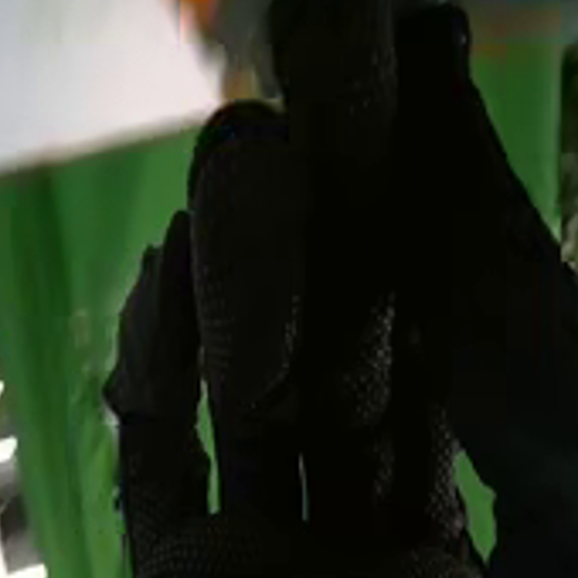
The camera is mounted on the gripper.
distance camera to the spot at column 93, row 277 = 1.26 meters.
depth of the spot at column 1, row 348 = 1.22 meters.
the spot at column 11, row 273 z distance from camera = 1.21 meters.
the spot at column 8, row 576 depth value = 3.09 meters.
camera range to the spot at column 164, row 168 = 1.27 meters.
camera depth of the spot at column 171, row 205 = 1.28 meters.
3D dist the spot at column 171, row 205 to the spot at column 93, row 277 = 0.28 meters.
